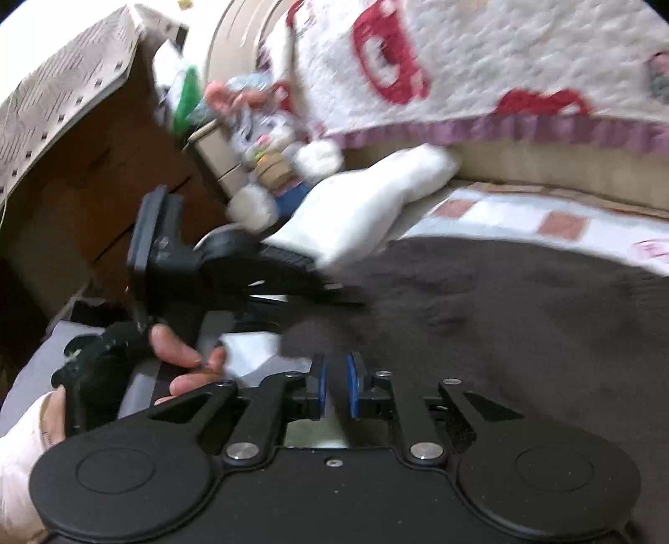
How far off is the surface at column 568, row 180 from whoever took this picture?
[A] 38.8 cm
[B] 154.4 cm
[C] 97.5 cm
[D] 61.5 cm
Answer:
[A]
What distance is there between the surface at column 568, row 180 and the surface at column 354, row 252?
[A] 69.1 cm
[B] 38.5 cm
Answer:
[B]
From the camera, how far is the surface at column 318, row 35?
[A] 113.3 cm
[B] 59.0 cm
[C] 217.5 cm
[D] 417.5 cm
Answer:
[B]
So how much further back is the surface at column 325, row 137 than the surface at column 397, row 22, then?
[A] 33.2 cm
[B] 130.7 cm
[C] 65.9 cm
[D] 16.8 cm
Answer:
[A]
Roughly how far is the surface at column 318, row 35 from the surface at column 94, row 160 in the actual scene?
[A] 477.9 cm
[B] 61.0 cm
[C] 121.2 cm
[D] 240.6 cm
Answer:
[B]
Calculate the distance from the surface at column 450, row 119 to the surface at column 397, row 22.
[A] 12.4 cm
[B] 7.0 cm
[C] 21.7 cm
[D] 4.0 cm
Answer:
[C]
